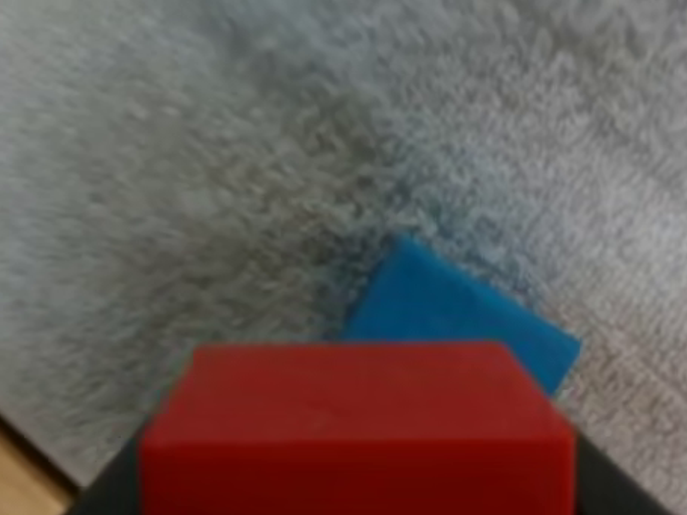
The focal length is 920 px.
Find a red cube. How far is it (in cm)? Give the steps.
Location: (358, 481)
Edges: (142, 486), (574, 486)
Span in the image = 574 - 142 = 432 px
Physical span: about 4.2 cm
Depth = focal length * physical span / span in the image = 920 * 4.2 / 432 = 8.9 cm
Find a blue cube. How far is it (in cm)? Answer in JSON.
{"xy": [456, 316], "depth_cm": 17.7}
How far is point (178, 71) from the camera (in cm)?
21.4
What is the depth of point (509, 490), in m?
0.09
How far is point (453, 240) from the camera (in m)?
0.21
